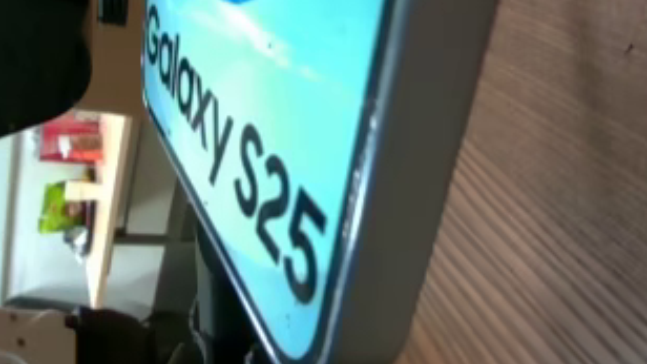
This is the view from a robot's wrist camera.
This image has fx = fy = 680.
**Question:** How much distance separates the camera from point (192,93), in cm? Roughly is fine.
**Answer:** 8 cm.

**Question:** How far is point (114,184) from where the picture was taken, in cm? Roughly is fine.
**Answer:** 207 cm.

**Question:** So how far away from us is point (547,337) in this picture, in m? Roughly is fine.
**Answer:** 0.28 m.

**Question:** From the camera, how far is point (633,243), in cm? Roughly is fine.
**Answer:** 24 cm.

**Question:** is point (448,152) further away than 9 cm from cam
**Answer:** No.

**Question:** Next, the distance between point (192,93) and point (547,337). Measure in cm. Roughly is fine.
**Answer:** 23 cm.

